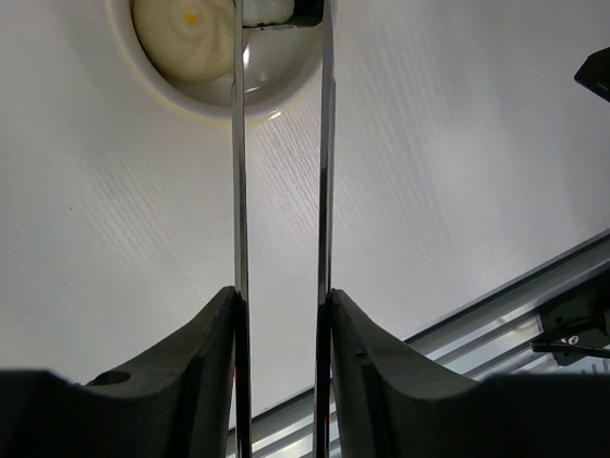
Tell me the distance between the camera and the spot at pixel (383, 179). A rough figure will do. Answer: roughly 12 inches
Need depth of the spot at pixel (493, 299) from the camera. A rough figure will do. Answer: roughly 14 inches
Find the depth of the spot at pixel (73, 46). A rough figure will do. Answer: roughly 9 inches
For this image, determine the depth of the spot at pixel (533, 165). A rough figure will do. Answer: roughly 13 inches
